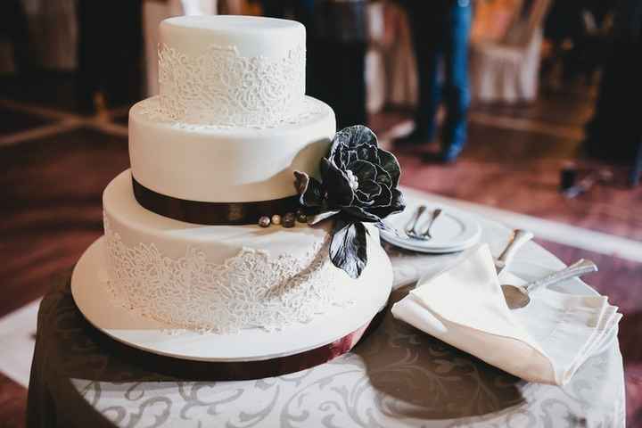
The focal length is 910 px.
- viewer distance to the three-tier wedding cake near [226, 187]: 98.0 centimeters
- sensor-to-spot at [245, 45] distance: 95.9 centimeters
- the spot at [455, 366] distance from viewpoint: 99.9 centimeters
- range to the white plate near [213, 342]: 97.6 centimeters
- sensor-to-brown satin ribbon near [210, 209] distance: 98.6 centimeters
